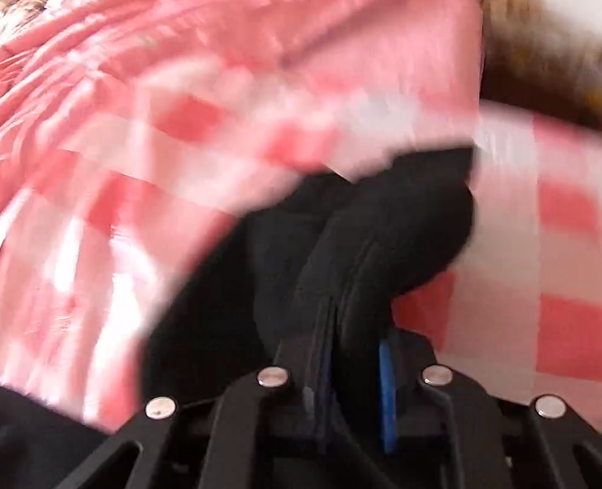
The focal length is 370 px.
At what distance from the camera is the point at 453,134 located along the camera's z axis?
0.978ft

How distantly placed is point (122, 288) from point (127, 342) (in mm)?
40

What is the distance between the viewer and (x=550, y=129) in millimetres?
298

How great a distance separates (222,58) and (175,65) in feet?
0.189

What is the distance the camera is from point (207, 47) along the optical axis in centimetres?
53.7

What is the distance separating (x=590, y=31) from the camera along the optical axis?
1.009 metres

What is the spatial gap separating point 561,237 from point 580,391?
12.0 cm

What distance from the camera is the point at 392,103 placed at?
33.0cm

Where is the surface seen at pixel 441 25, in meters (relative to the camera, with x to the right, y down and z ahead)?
(0.333, -0.546, 0.748)

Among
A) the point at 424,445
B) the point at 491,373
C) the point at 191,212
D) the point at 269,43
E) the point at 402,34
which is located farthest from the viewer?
the point at 402,34

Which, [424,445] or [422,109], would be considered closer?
[424,445]

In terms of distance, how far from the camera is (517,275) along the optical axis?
21.1 centimetres

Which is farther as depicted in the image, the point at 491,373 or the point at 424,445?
the point at 491,373

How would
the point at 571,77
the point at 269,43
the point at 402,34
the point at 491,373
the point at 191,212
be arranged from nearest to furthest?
the point at 491,373
the point at 191,212
the point at 269,43
the point at 402,34
the point at 571,77

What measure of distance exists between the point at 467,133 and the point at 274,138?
0.572 ft

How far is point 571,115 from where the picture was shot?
0.991 metres

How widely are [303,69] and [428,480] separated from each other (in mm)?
613

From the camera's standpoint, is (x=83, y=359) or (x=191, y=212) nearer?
(x=83, y=359)

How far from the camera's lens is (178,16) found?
62.8cm

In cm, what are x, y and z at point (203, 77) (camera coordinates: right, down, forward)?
(-11.2, -17.8, 36.2)

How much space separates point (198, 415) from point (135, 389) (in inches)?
5.56

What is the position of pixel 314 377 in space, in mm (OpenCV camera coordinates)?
(2, 30, 80)

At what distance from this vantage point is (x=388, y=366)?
0.083 metres
